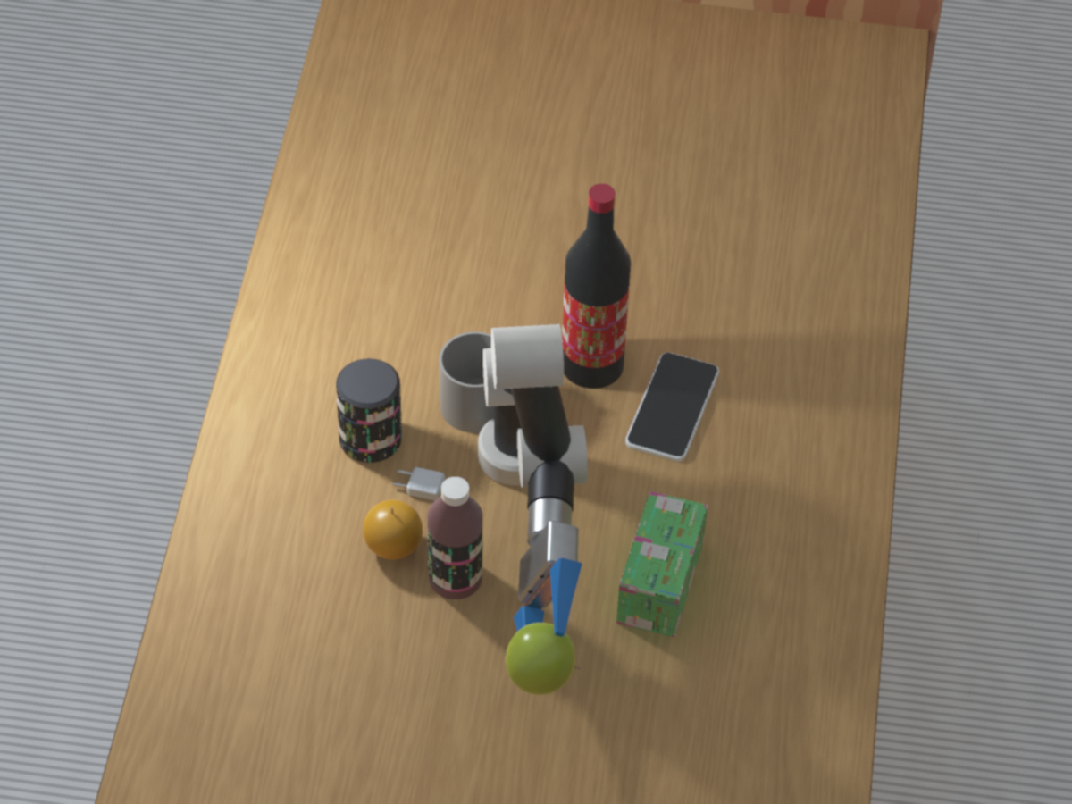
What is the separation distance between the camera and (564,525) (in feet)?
9.679

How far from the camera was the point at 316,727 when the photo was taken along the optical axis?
2981mm

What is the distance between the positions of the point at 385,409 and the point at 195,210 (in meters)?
1.348

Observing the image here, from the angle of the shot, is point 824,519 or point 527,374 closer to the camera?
point 527,374

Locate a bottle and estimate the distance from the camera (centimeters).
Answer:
[596, 297], 316.0 centimeters

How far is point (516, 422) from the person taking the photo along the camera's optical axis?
312.8cm

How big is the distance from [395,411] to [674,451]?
33.3cm

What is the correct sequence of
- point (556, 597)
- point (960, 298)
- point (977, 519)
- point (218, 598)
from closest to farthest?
point (556, 597), point (218, 598), point (977, 519), point (960, 298)

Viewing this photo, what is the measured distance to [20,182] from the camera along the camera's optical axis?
4.426 meters

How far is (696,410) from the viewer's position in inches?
128.35

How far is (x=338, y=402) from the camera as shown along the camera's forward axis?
124.27 inches

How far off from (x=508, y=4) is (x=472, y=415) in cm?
74.2

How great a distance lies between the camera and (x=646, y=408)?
10.696 feet

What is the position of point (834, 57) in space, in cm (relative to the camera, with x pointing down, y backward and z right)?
(-45.9, -365.6, 39.8)

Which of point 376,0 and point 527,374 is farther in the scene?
point 376,0

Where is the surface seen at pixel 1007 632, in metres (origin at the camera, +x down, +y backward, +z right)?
(0.329, -3.911, 0.672)

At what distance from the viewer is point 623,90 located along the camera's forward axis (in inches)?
142.07

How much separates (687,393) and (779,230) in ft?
0.987
